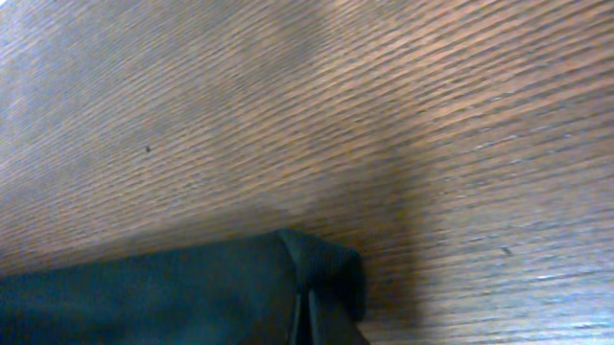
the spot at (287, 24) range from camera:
11.0 centimetres
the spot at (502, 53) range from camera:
8.6 centimetres
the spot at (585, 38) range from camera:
7.9 centimetres
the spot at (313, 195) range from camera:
10.7 centimetres
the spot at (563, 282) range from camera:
8.1 centimetres
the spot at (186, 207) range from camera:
12.7 centimetres
